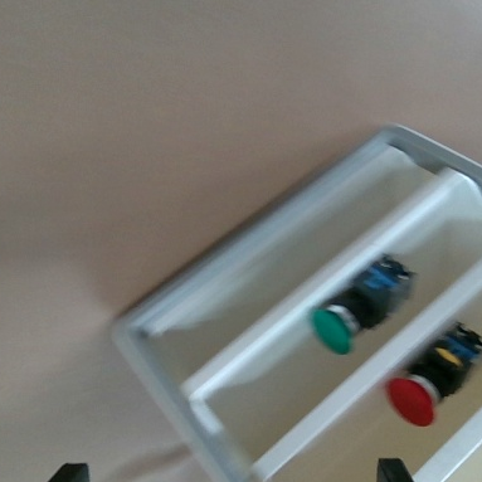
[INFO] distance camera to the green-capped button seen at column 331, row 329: 34.0 centimeters.
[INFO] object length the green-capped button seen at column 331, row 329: 3.7 centimeters.
